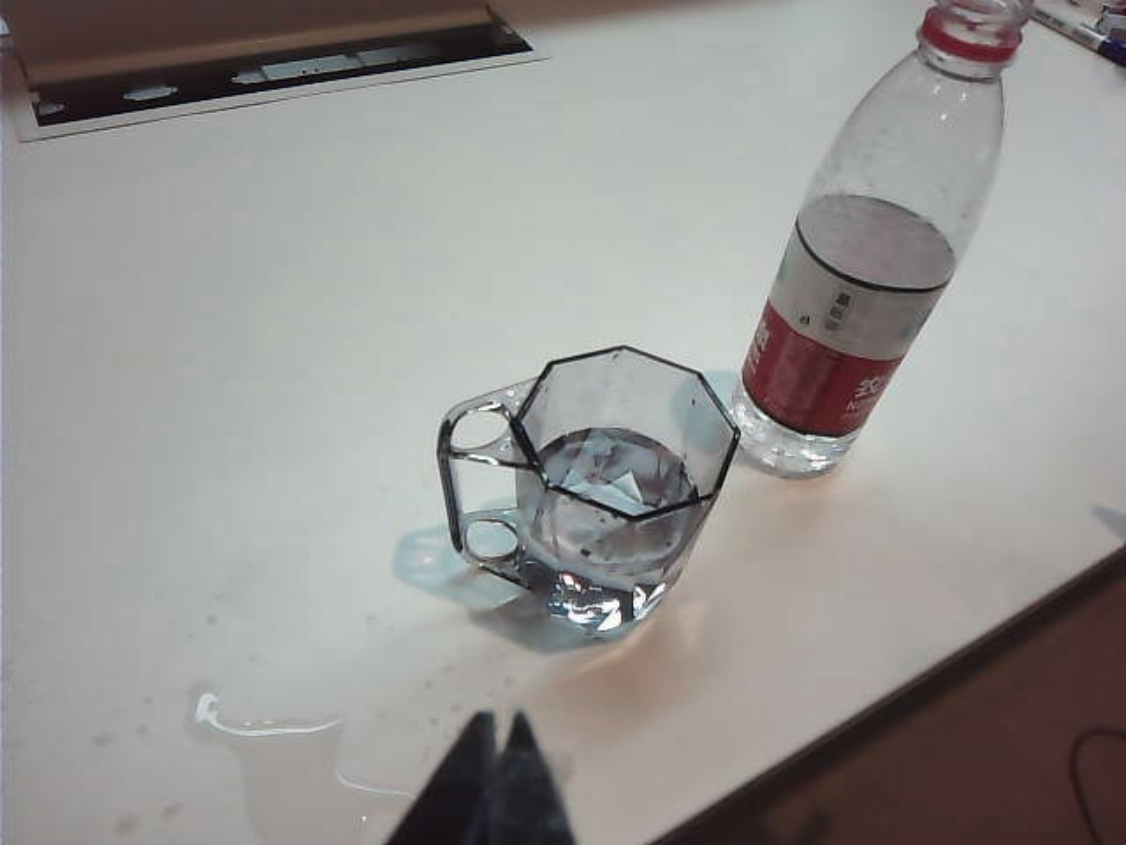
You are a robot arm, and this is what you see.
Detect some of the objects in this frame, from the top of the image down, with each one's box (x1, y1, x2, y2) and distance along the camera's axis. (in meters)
clear plastic bottle: [734, 0, 1029, 477]; 0.311 m
clear glass mug: [438, 347, 739, 634]; 0.338 m

